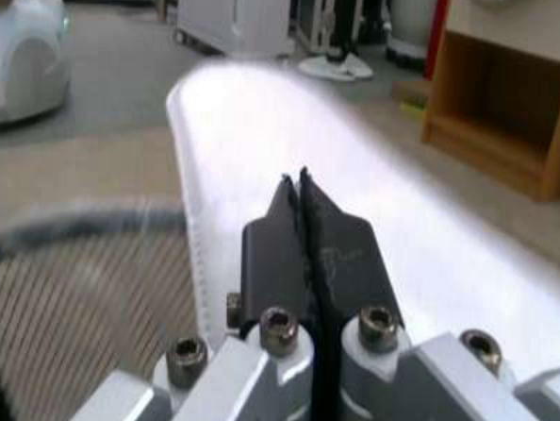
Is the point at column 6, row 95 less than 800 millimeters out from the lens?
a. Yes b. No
b
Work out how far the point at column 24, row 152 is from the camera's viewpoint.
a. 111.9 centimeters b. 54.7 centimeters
a
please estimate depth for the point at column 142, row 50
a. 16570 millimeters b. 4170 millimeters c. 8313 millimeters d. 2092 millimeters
d
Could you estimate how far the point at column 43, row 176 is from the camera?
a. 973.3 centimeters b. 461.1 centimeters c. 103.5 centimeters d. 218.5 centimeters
c
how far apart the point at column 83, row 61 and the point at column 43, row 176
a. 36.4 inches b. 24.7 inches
a
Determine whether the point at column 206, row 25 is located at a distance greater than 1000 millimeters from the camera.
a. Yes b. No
a
